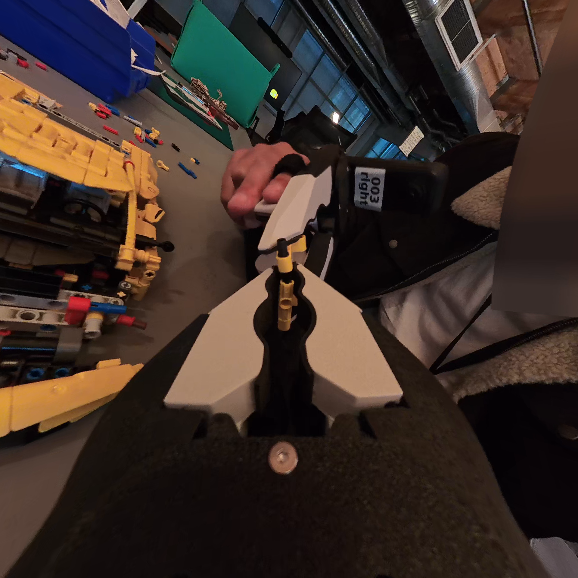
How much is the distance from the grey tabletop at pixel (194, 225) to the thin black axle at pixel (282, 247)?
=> 220 mm
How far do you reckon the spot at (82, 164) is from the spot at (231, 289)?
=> 151 mm
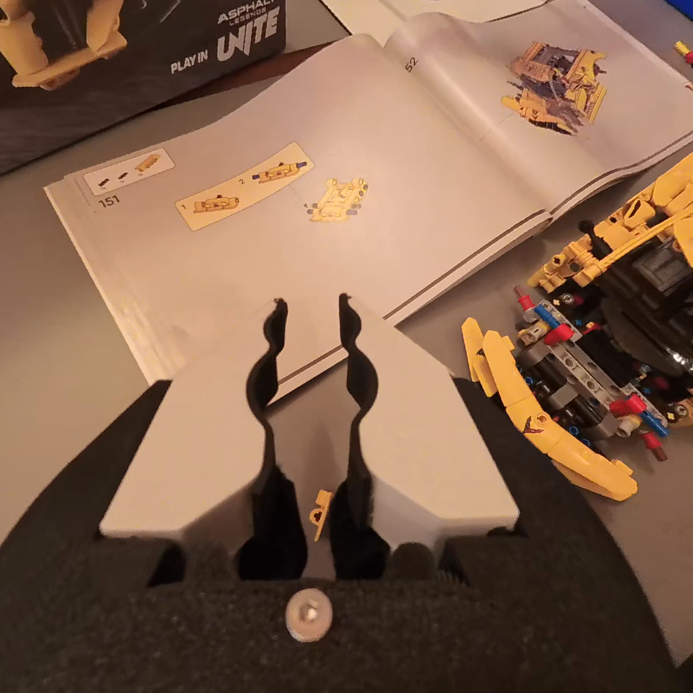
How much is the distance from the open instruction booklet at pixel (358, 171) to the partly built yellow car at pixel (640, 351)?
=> 188 mm
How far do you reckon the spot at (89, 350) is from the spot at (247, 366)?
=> 158 mm
